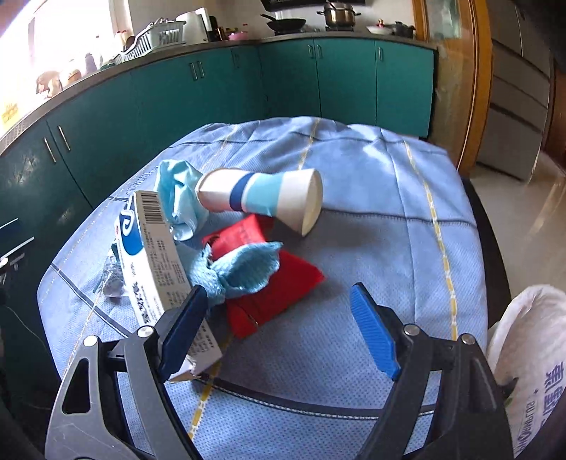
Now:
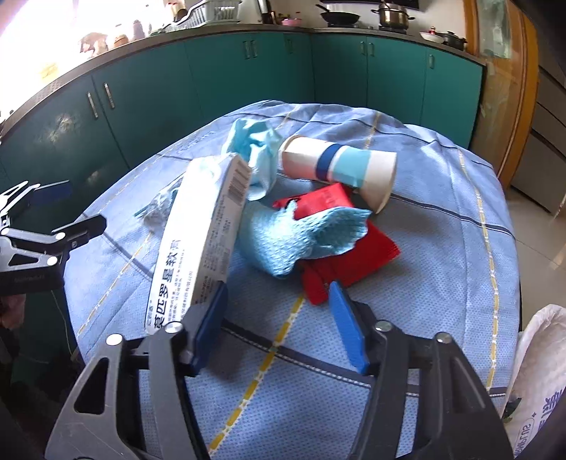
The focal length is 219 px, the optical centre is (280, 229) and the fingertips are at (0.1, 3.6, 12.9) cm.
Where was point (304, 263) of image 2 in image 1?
[227, 303]
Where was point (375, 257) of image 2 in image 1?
[299, 285]
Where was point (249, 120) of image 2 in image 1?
[172, 161]
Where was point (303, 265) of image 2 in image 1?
[227, 304]
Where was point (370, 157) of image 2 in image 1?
[282, 182]
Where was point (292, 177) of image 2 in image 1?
[217, 211]
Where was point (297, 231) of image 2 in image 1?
[209, 279]
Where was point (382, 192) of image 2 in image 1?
[299, 216]
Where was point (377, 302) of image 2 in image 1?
[306, 329]
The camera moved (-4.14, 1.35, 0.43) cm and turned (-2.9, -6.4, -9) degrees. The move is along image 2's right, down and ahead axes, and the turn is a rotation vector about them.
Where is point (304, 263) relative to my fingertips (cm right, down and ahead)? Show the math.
Same point in image 1: (227, 303)
Lens distortion: too large to triangulate
Depth ≈ 13.3 cm
Right of the camera = (x - centre x) × depth / focal length = (304 - 280) × 13.3 / 219 = 1.5 cm
Down from the camera = (y - centre y) × depth / focal length = (263 - 229) × 13.3 / 219 = 2.1 cm
From the fingertips = (right, down, depth) - fingertips = (1.5, 2.1, 13.3) - (0.1, 3.6, 12.9) = (1.4, -1.5, 0.4) cm
If I closed now, would that point be between the fingertips? maybe
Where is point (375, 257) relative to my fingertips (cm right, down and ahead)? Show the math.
Same point in image 1: (299, 285)
Lens distortion: too large to triangulate
Depth ≈ 13.1 cm
Right of the camera ≈ 6.2 cm
Down from the camera ≈ 1.8 cm
From the fingertips = (right, down, depth) - fingertips = (6.2, 1.8, 13.1) - (0.1, 3.6, 12.9) = (6.1, -1.8, 0.2) cm
If I closed now, would that point be between the fingertips? no
